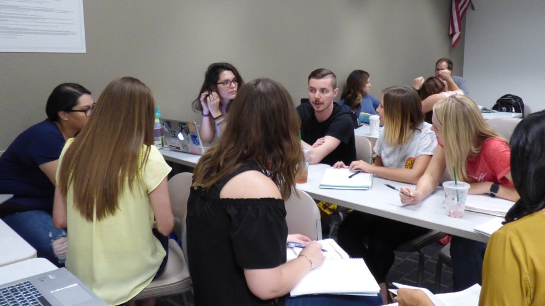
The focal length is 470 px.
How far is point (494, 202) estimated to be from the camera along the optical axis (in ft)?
6.36

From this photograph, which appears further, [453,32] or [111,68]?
[453,32]

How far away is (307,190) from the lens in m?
2.27

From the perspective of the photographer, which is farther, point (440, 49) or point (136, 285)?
point (440, 49)

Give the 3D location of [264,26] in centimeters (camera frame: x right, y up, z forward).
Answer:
(-7, 116, 428)

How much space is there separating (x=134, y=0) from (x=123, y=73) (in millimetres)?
532

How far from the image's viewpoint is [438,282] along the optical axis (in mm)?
2356

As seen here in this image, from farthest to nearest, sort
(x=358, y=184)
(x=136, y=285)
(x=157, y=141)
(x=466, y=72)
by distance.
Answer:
(x=466, y=72) > (x=157, y=141) > (x=358, y=184) > (x=136, y=285)

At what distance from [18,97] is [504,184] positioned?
110 inches

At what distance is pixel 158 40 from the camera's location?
3.60 meters

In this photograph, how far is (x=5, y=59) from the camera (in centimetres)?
291

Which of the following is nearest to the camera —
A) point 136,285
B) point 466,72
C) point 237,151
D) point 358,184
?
point 237,151

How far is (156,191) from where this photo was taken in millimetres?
1833

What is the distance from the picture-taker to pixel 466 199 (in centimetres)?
195

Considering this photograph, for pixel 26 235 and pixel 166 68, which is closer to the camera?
pixel 26 235

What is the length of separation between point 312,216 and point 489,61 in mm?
6247

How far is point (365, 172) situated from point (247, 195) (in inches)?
52.5

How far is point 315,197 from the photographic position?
7.37ft

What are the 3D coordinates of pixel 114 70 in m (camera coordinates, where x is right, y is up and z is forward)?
(-1.11, 0.59, 3.39)

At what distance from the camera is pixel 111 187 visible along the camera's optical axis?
1.75m

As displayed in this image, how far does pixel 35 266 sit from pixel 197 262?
0.54 m

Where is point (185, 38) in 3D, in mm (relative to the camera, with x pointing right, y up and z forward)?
(-688, 905, 3753)

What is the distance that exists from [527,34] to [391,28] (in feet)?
7.74
